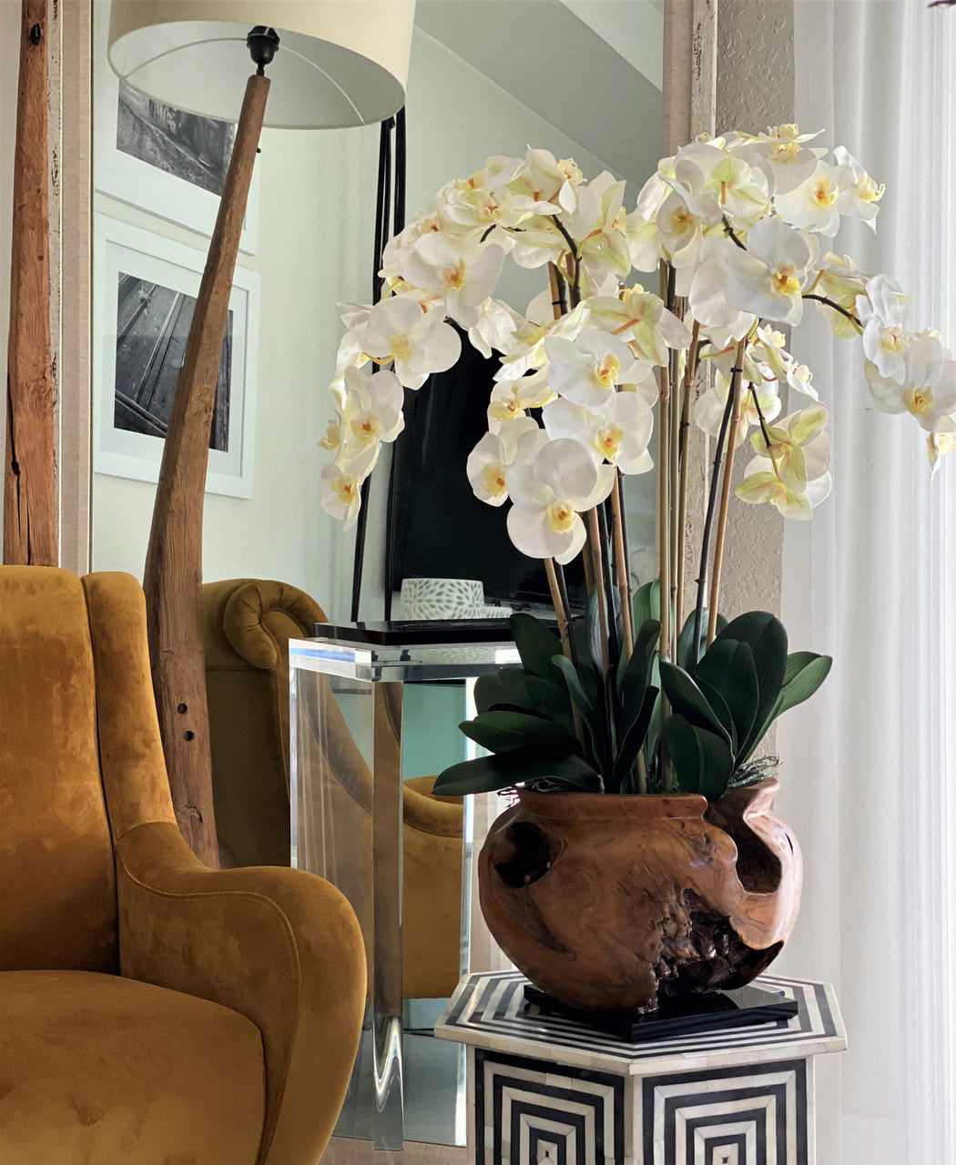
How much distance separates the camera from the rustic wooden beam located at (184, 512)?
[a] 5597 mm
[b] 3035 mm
b
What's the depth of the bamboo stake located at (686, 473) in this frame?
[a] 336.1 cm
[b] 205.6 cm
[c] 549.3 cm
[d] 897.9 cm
b
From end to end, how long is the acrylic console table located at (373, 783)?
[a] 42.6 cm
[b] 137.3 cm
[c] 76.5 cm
c
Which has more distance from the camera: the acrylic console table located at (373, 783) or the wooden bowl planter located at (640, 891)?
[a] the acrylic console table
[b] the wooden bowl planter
a
